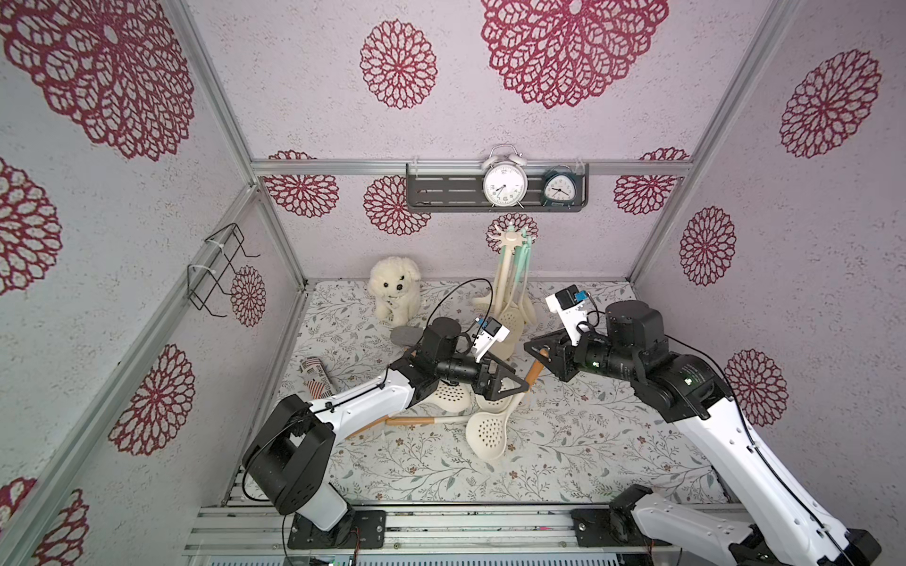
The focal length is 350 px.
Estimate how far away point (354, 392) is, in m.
0.54
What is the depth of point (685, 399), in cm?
42.8
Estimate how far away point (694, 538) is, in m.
0.53
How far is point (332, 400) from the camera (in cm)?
50.5
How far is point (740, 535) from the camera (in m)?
0.48
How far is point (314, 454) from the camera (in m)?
0.43
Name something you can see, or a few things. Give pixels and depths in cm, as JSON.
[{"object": "white plush dog toy", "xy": [393, 285], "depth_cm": 98.1}, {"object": "aluminium base rail", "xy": [530, 529], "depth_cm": 77.1}]
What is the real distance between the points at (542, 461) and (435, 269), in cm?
71.8
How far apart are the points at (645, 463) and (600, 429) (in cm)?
12.0
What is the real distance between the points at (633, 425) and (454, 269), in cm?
73.2
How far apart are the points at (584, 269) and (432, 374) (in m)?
0.83
